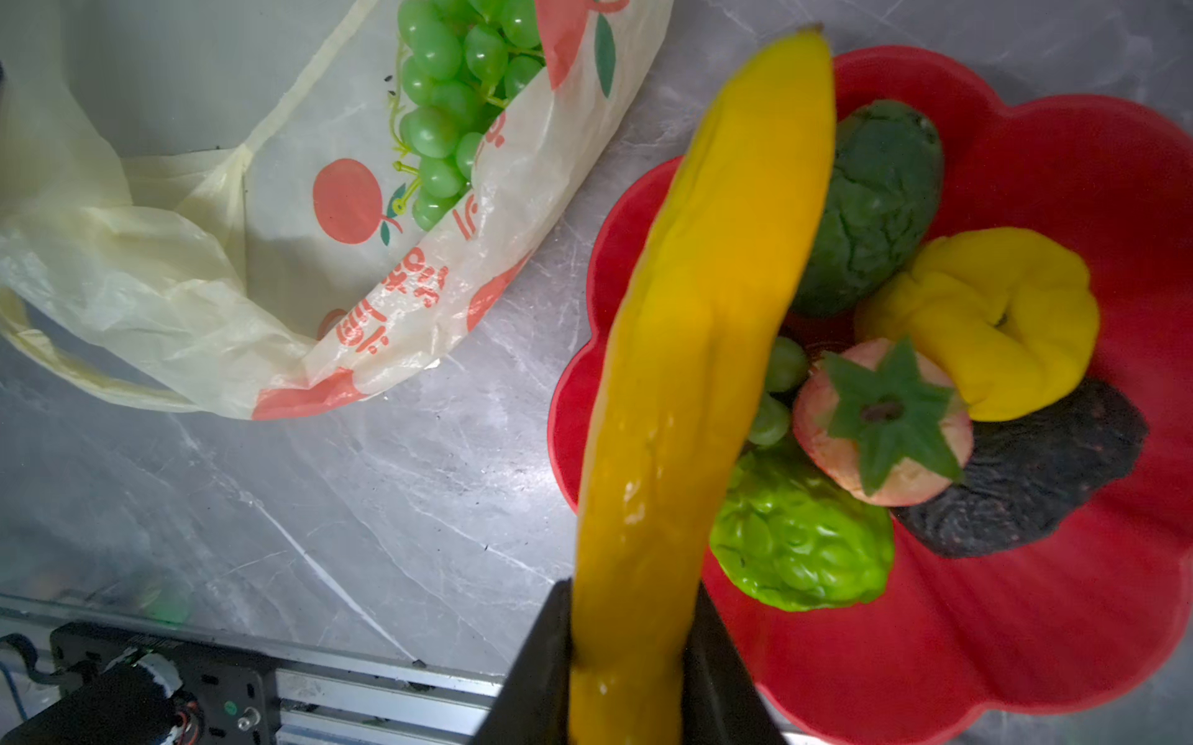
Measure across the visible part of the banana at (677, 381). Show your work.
Actual size ≈ 2.6 cm
Opposite edges: (604, 362), (757, 403)
Size in the image = √((757 - 604)² + (403 - 362)²) = 158 px
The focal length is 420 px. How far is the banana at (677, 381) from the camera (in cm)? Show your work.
Depth = focal length · actual size / size in the image = 420 · 2.6 / 158 = 6.9 cm
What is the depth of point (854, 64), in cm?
14.4
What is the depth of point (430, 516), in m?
0.261
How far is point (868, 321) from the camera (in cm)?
16.0
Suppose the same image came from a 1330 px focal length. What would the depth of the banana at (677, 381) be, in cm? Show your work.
Depth = focal length · actual size / size in the image = 1330 · 2.6 / 158 = 21.9 cm
